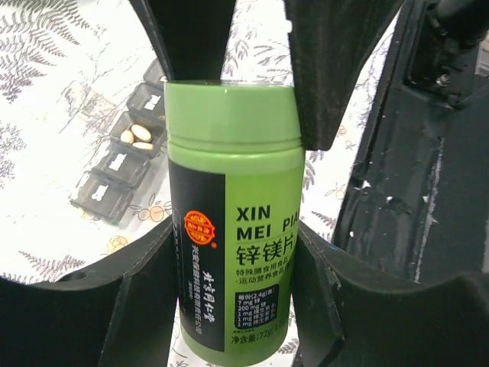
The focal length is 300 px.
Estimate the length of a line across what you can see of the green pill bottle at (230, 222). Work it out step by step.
True span ≈ 4.4 cm
Endpoints: (174, 226), (298, 218)
Apparent span = √((298 - 174)² + (226 - 218)²) = 124 px
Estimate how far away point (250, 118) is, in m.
0.082
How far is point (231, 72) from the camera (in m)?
0.288
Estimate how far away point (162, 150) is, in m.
0.257
